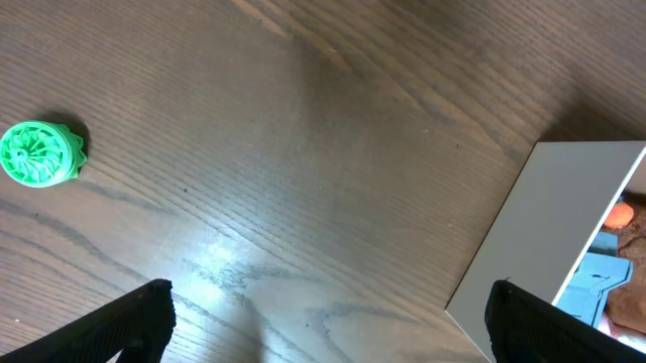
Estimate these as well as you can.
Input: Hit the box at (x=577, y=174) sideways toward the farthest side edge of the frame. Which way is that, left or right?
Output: left
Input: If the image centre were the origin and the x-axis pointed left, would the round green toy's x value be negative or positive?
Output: positive
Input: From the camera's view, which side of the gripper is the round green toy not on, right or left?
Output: right
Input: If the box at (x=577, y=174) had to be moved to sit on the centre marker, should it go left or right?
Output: left
